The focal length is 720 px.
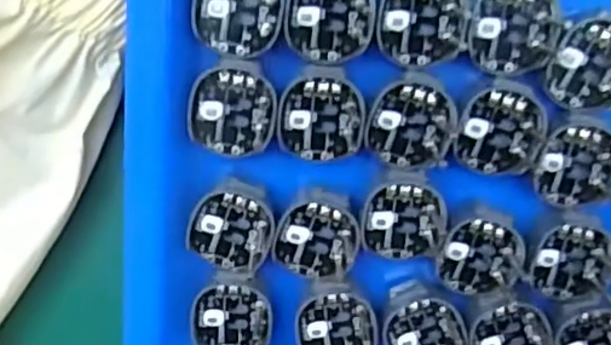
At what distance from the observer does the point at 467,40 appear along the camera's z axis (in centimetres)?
20.7

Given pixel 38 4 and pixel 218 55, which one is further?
pixel 218 55

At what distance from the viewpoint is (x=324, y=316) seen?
0.231 meters

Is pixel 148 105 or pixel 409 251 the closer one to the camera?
pixel 148 105

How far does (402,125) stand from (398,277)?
54mm

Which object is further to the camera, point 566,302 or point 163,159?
point 566,302

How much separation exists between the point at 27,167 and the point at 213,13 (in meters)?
0.072

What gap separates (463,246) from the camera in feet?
0.739

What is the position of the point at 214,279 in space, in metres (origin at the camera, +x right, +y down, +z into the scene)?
(-0.028, 0.033, 0.227)

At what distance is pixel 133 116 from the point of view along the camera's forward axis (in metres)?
0.198

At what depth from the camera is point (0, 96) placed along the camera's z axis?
197mm

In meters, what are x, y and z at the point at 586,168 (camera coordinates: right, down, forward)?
(0.084, -0.001, 0.218)

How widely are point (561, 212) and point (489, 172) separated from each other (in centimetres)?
2.6

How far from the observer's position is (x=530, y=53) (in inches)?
8.21

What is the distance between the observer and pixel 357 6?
0.671 ft

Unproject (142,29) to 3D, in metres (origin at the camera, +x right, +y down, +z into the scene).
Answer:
(-0.044, -0.038, 0.192)

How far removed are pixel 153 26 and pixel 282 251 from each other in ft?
0.260

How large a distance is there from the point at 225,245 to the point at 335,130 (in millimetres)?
50

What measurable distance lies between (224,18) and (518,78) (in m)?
0.087

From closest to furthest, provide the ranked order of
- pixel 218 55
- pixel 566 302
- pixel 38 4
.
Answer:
pixel 38 4, pixel 218 55, pixel 566 302

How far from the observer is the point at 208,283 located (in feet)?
0.744

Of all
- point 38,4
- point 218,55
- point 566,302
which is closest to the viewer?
point 38,4

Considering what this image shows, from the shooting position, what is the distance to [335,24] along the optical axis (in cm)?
20.6
